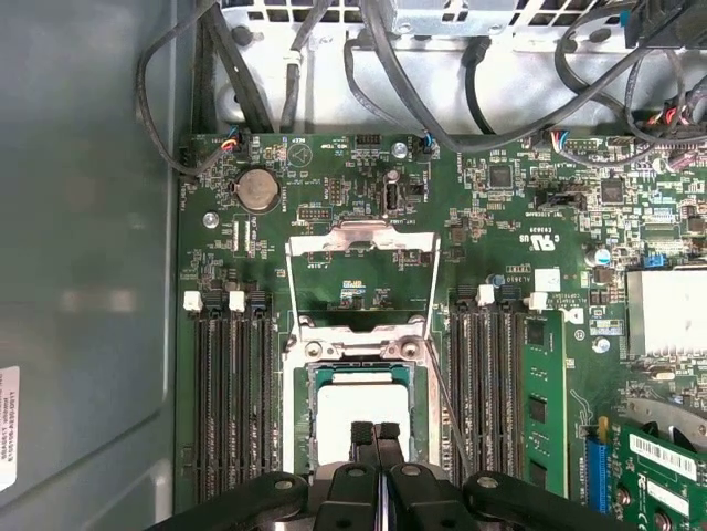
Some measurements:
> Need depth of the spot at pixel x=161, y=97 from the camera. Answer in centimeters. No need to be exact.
20 cm
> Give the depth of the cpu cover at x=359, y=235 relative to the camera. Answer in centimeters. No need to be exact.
17 cm
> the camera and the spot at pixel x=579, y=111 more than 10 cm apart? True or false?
True
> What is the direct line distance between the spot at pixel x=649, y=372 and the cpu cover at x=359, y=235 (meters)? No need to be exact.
0.17 m
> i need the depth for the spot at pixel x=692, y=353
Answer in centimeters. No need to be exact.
21 cm
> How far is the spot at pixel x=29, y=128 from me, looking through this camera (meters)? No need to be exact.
0.12 m
